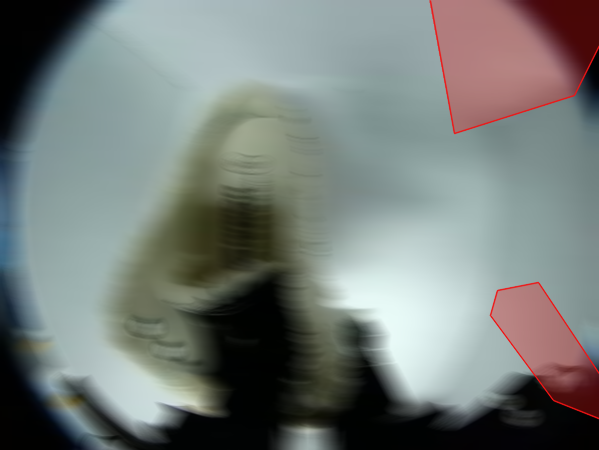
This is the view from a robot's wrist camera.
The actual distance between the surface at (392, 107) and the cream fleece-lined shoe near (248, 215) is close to 0.131 m.
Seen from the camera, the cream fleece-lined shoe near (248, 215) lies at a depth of 0.102 m.
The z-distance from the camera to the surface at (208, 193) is 0.102 m.
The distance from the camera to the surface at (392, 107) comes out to 0.120 m.
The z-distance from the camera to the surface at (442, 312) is 0.134 m.
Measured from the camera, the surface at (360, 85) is 0.119 m away.
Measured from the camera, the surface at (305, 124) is 0.126 m away.
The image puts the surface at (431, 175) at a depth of 0.124 m.
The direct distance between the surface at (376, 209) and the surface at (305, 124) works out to 0.077 m.
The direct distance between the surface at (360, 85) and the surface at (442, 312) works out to 0.202 m.
